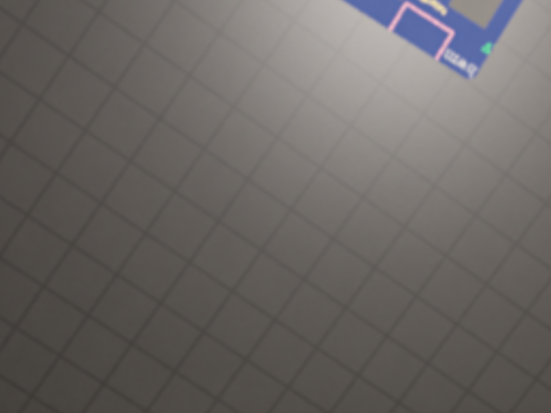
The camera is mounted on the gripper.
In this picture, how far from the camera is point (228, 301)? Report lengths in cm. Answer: 43.6cm.
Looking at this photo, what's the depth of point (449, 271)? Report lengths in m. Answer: 0.424m.
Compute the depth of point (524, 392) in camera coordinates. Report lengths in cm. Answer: 42.9cm.
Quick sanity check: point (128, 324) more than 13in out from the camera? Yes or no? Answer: Yes.
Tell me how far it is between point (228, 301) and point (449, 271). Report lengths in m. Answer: 0.092m.
